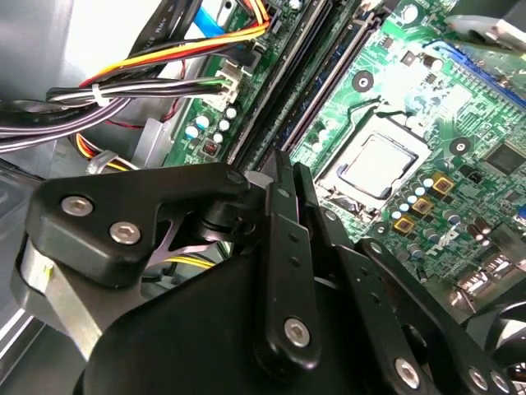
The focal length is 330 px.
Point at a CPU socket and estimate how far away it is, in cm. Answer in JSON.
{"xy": [382, 154], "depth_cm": 20.1}
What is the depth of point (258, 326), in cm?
6.4
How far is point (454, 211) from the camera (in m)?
0.223
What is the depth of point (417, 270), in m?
0.252
